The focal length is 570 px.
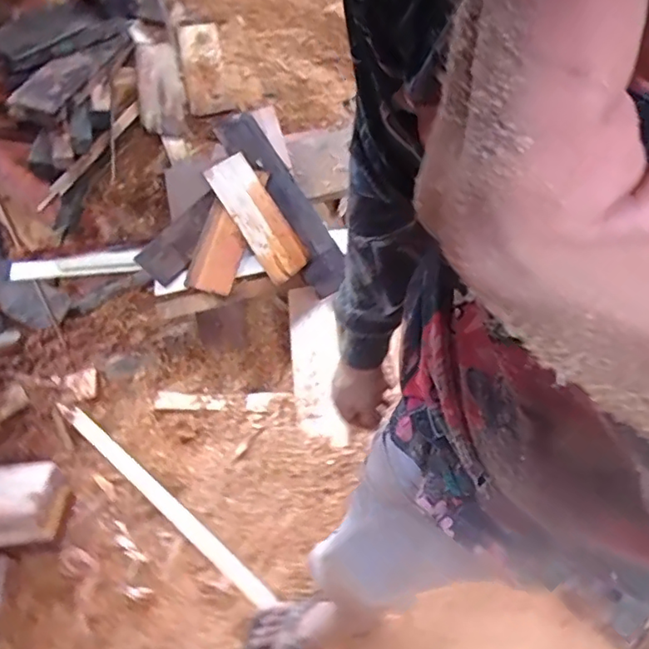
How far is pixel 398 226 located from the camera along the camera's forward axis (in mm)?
517

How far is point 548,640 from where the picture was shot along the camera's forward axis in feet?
3.621

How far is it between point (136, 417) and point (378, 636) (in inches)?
30.33

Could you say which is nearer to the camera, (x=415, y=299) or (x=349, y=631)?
(x=415, y=299)

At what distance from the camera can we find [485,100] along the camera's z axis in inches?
3.21

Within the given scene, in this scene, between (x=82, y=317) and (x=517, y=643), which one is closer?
(x=517, y=643)

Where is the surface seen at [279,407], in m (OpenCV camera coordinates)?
(-0.116, 0.212, 1.465)

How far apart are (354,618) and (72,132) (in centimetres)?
140.8

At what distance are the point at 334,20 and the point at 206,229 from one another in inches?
32.74

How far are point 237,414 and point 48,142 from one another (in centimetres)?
91.9

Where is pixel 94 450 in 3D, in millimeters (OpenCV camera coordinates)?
(-554, 304, 1376)

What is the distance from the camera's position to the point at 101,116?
165.0 cm

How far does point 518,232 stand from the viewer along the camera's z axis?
83 mm

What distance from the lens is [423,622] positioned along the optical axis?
3.668ft

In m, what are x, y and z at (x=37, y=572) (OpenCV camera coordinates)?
(-0.588, 0.509, 1.171)

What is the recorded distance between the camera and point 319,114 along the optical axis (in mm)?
1785

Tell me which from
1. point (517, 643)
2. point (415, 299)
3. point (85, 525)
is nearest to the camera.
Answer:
point (415, 299)

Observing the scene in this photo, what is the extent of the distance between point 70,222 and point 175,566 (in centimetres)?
97.9

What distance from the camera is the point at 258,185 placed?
158.2cm

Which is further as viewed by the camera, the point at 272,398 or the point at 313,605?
the point at 272,398

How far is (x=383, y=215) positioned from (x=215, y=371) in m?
1.073

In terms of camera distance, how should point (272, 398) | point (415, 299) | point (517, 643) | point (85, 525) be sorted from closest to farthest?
point (415, 299) → point (517, 643) → point (85, 525) → point (272, 398)

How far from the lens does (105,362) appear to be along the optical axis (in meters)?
1.533
